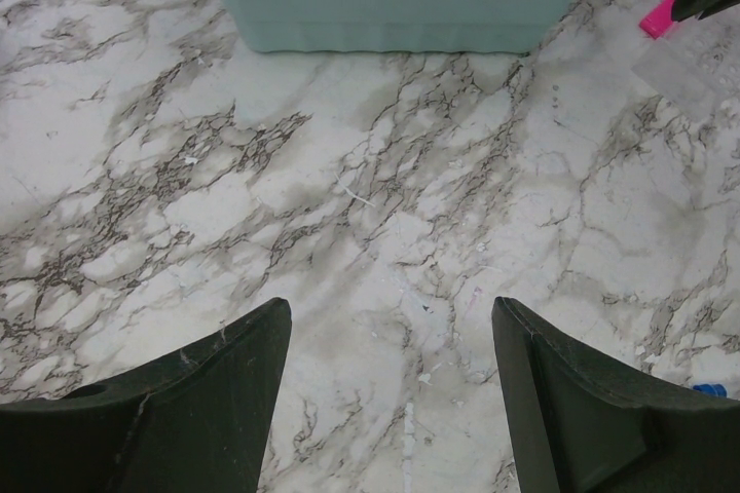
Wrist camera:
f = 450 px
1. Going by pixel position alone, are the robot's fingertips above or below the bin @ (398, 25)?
Below.
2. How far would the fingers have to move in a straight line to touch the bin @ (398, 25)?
0.260 meters.
